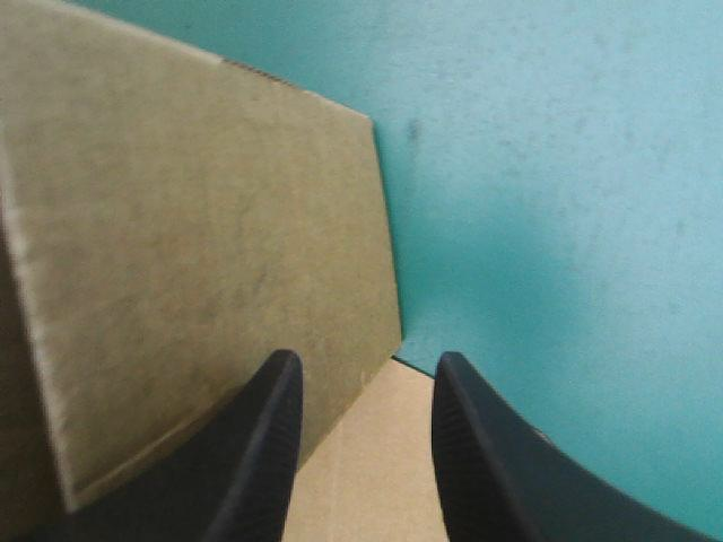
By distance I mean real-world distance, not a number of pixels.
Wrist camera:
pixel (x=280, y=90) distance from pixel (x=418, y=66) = 10.1 centimeters
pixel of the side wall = (x=205, y=250)
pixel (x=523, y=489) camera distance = 7.1 centimeters
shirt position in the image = shirt not visible
